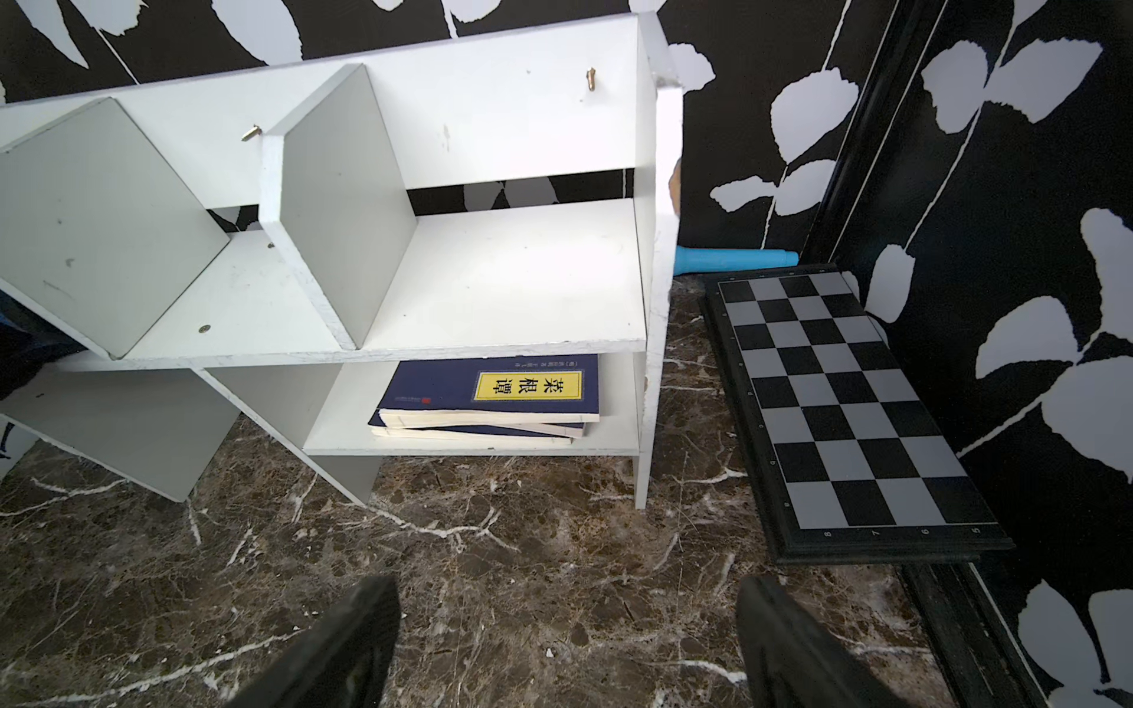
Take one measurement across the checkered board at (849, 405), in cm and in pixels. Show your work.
Real span: about 34.8 cm
Opposite edges: (810, 267), (895, 561)
Apparent span = sqrt((895 - 810)^2 + (561 - 267)^2) = 306 px
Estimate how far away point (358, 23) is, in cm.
43.4
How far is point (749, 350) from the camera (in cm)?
47.7
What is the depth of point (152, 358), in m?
0.276
